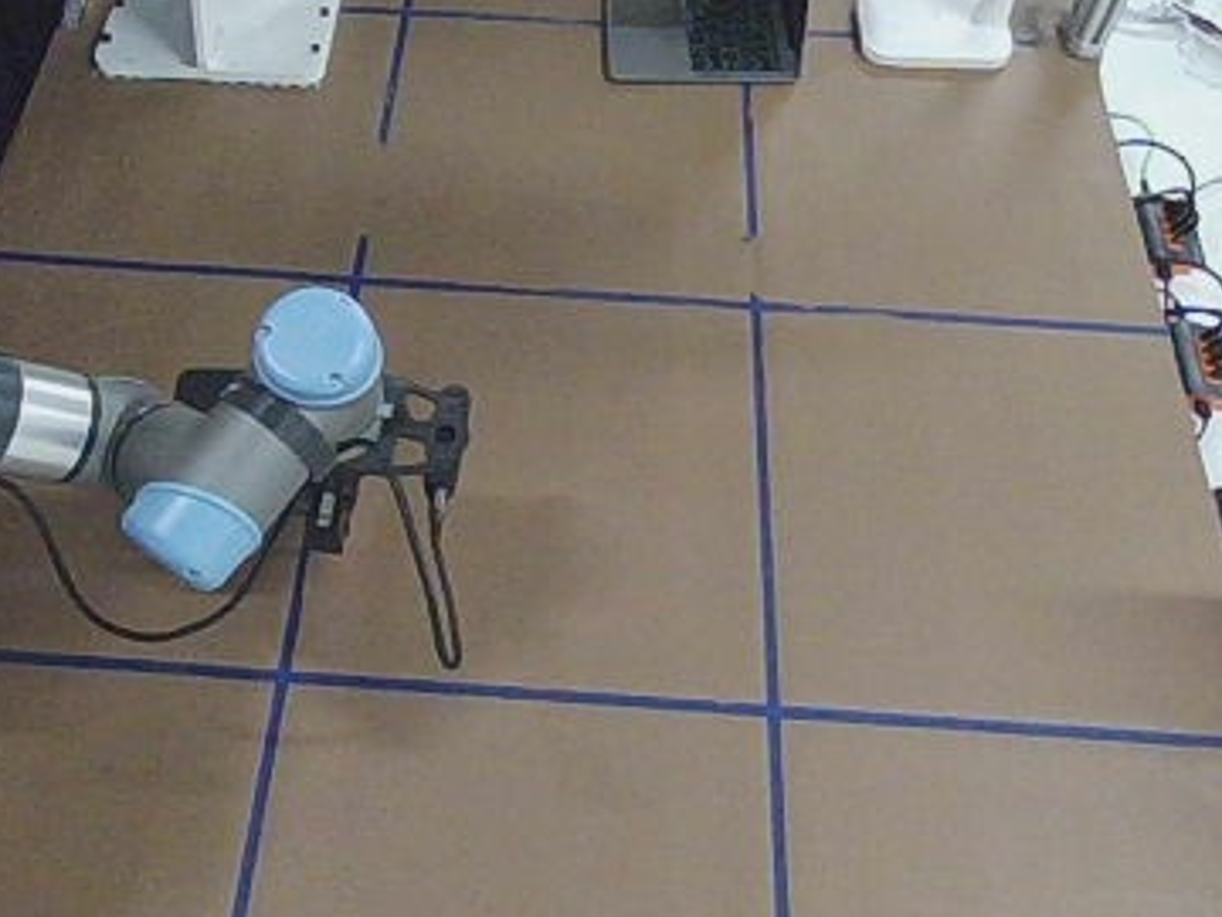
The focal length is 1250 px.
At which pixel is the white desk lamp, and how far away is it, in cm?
(972, 25), 144.0 cm
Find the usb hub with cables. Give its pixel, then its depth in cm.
(1169, 215), 139.0 cm
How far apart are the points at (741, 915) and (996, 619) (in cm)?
33.0
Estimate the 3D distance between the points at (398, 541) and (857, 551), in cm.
39.8
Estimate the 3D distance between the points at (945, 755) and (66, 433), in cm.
70.5
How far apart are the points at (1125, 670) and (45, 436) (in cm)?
85.7
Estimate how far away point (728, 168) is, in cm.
134.3
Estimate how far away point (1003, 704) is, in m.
1.010
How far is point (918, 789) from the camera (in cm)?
97.3
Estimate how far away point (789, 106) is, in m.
1.398
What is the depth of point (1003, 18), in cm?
142.8
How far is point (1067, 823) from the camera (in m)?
0.957
